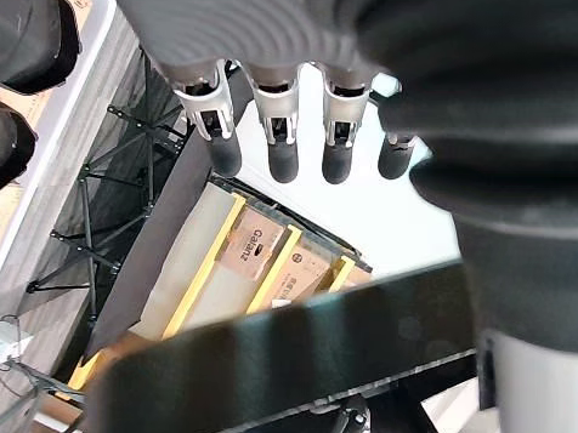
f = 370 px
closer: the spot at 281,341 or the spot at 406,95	the spot at 406,95
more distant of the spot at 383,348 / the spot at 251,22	the spot at 383,348
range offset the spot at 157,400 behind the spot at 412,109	5.1 in
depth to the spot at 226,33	3.4 in
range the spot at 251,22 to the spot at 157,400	7.4 in
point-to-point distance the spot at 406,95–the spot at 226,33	1.8 in
